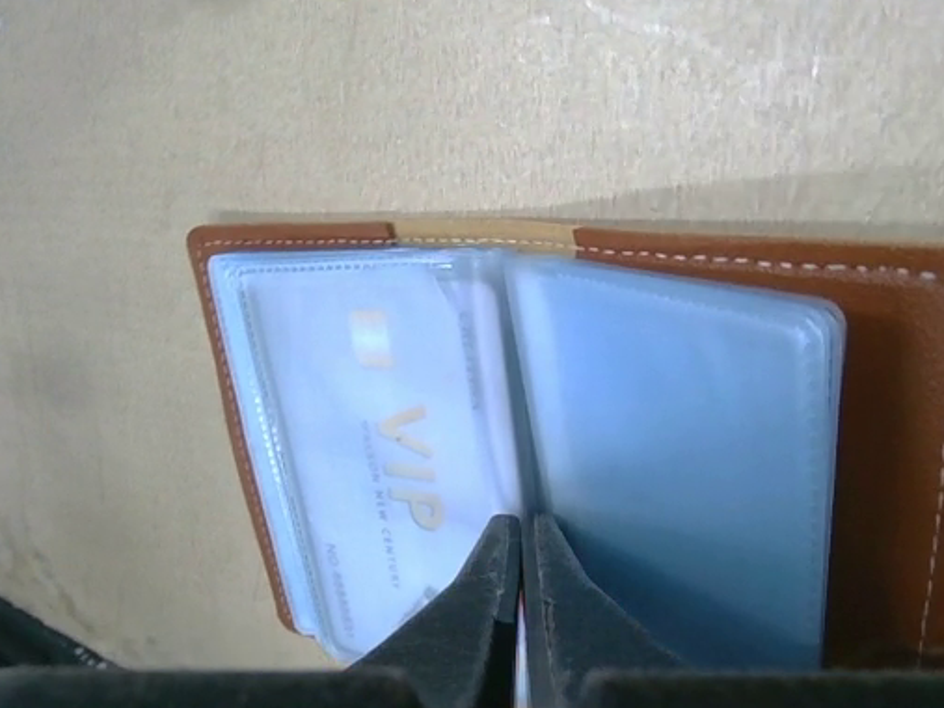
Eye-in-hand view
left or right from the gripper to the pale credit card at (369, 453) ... Left
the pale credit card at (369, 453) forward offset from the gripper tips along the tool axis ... 1.7 centimeters
